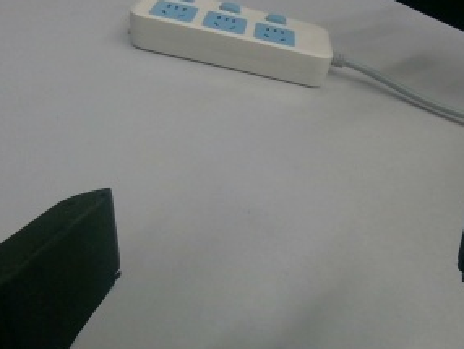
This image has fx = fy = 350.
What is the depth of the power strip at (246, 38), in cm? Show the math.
Real size ≈ 16.1 cm
Edges: (132, 13), (332, 58)
Apparent size = √((332 - 132)² + (58 - 13)²) = 205 px
Distance = focal length × real size / apparent size = 350 × 16.1 / 205 = 27.5 cm
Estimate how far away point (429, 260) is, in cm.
19.7
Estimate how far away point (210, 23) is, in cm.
28.2
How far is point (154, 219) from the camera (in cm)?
17.8
